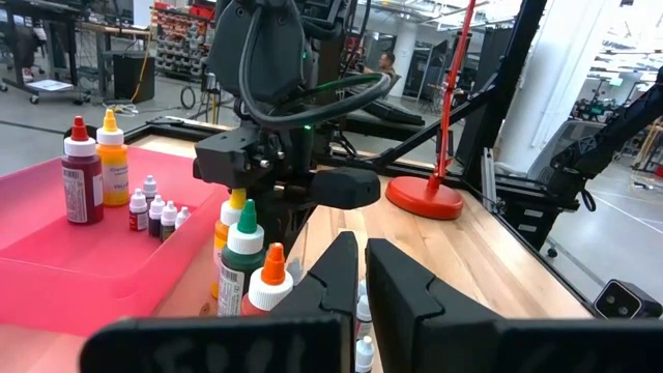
1. On a slide of this picture viewed from its printed side, which way from the orange cap at (272, 276) is the yellow bottle at (111, 148), right or left?
left
2. If the arm is centered on the red bottle at (81, 162) and needs to be centered on the orange cap at (272, 276), does it move right or left in the camera view?
right
3. If pixels are streamed from the bottom row upward, does the red bottle at (81, 162) arrive before the orange cap at (272, 276)?
no
4. Is the gripper's horizontal pixel coordinate smaller or larger than the yellow bottle at (111, 148)'s, when x is measured from the right edge of the camera image?
smaller
5. Once the photo is flipped top to bottom, which side of the frame holds the red bottle at (81, 162), right or left?
left
